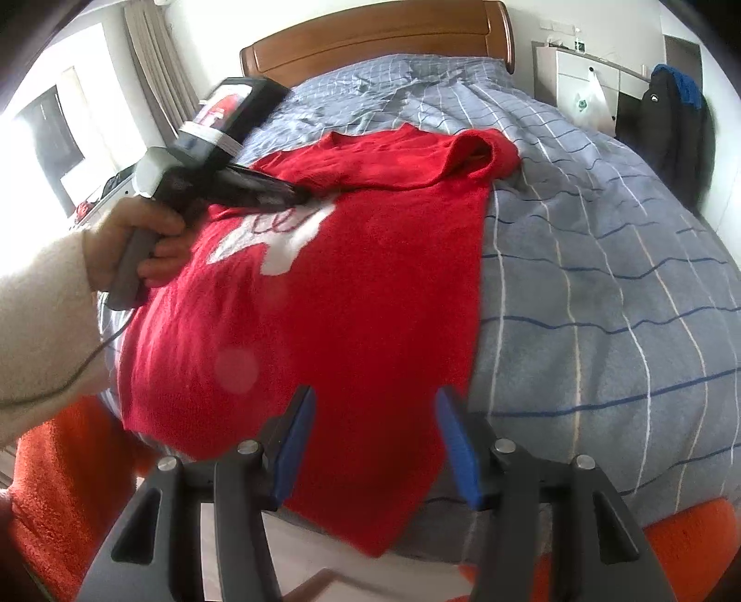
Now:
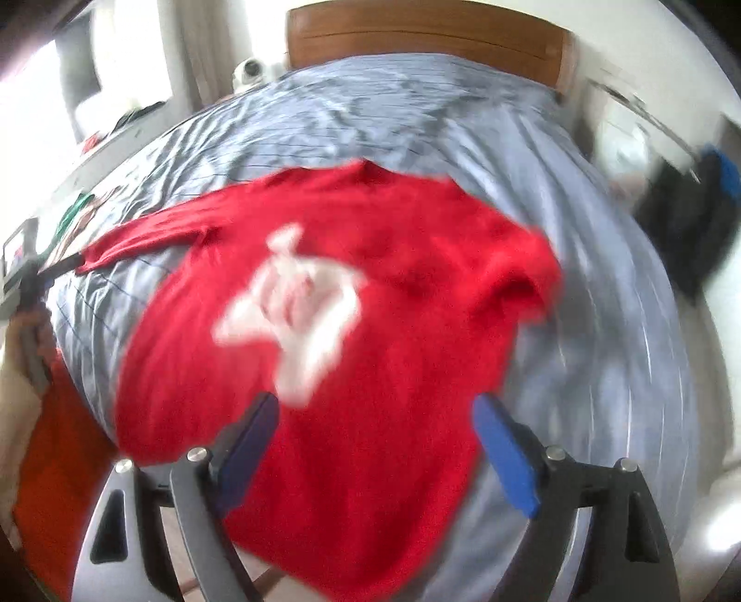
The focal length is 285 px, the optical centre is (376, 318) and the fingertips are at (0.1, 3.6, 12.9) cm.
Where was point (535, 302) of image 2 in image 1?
[499, 166]
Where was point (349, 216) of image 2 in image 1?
[323, 163]
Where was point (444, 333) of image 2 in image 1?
[417, 203]
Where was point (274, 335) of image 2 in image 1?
[262, 241]
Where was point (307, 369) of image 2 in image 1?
[293, 251]
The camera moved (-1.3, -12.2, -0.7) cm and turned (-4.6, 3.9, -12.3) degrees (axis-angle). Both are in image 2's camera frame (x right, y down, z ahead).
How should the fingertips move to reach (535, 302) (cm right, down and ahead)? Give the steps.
Same point in image 1: (499, 166)
Lens distortion: too large to triangulate
Estimated depth: about 22.5 cm
Right of the camera: about 14.1 cm
Down from the camera: about -1.4 cm
From the fingertips = (right, down, depth) - fingertips = (14.1, -1.4, 22.5) - (0.1, 3.6, 12.9) = (14.0, -5.0, 9.6) cm
Would closing now pinch that exact spot? no
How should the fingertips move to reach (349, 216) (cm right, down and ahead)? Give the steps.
Same point in image 1: (323, 163)
Lens distortion: too large to triangulate
Estimated depth: about 30.9 cm
Right of the camera: about -3.0 cm
Down from the camera: about -11.5 cm
From the fingertips = (right, down, depth) - fingertips = (-3.0, -11.5, 30.9) - (0.1, 3.6, 12.9) = (-3.1, -15.1, 18.0) cm
Would closing now pinch that exact spot? no
